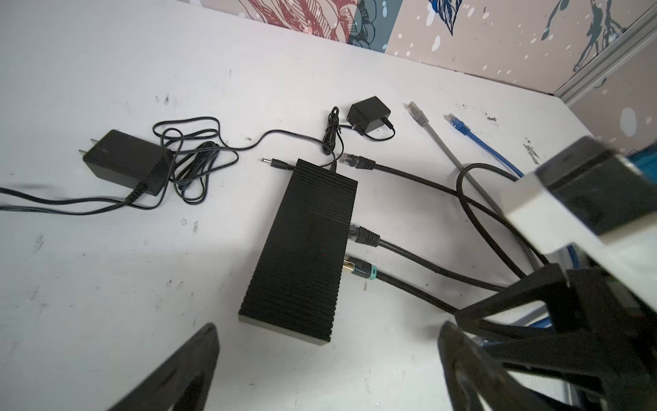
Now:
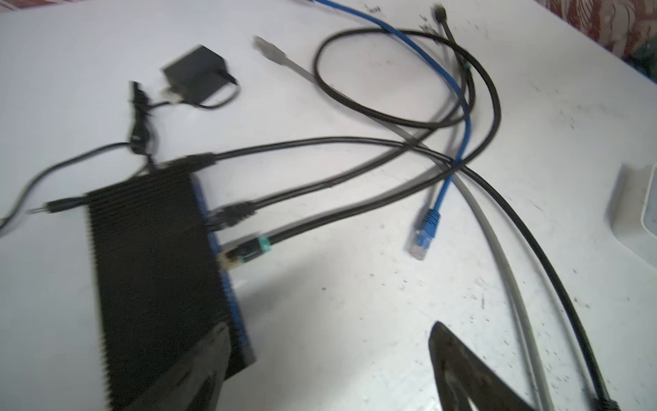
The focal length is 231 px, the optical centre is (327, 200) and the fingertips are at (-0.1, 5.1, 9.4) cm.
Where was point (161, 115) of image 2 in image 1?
[343, 132]
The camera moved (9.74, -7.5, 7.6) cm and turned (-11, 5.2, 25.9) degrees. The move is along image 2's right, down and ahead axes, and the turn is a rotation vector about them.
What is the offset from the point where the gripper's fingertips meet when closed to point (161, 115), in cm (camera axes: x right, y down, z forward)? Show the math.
Same point in image 1: (343, 132)
Lens distortion: small
With the camera's turn undone = (343, 132) rotated by (11, -5.2, -25.9) degrees = (279, 86)
Shift in x = 279 - 161 = 118 px
Pixels from centre = 279 - 327 = -48 px
Depth = (focal length * move right - pixels from centre * move ahead) / shift = (231 * 9.74 - (-48) * 7.6) / 118 = (2249.94 - (-364.8)) / 118 = 2614.74 / 118 = 22.2 cm
Right of the camera ~ -15.9 cm
Down from the camera ~ -7.7 cm
From the fingertips = (right, down, depth) - fingertips = (-15.9, -7.7, 22.2) - (-0.1, 5.1, 9.4) = (-15.8, -12.8, 12.8) cm
Would the fingertips close on that exact spot? no
